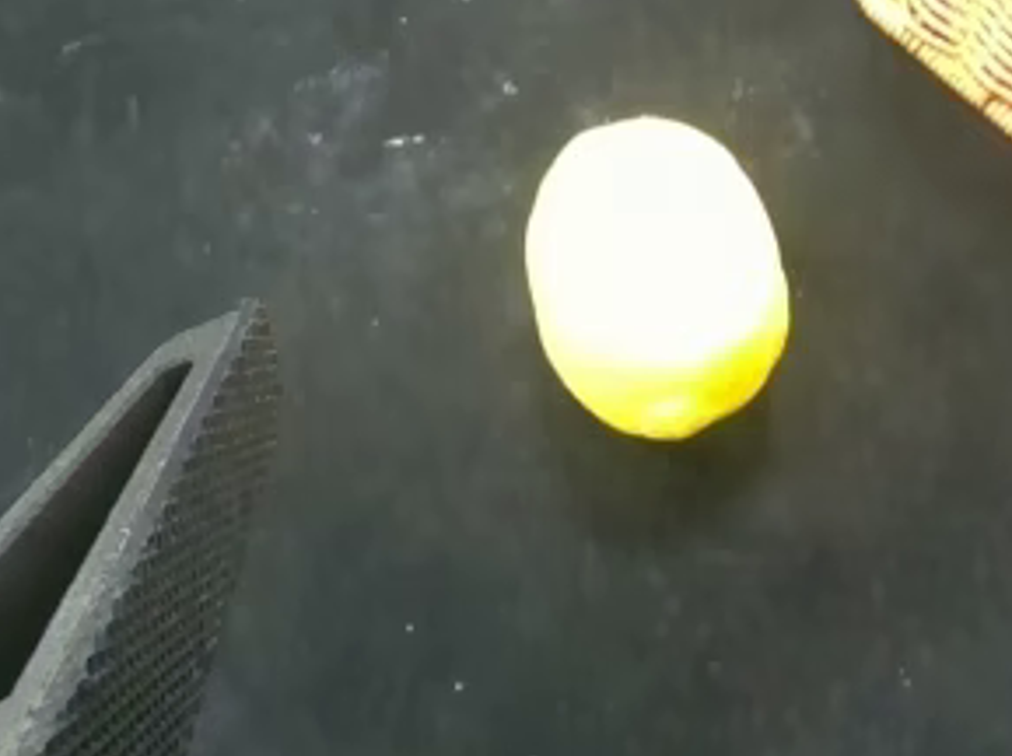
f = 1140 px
How wide should I open the fingers to get around the lemon?
A. 22.2cm
B. 5.8cm
C. 11.4cm
Answer: B.
Along the viewing direction, how far away is the lemon?
A. 26.2cm
B. 41.6cm
Answer: A.
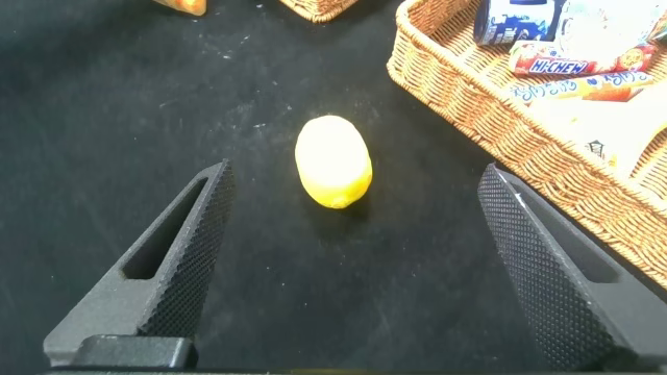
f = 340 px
Along the viewing direction, how far away is the lemon?
A. 14.8cm
B. 26.5cm
Answer: B.
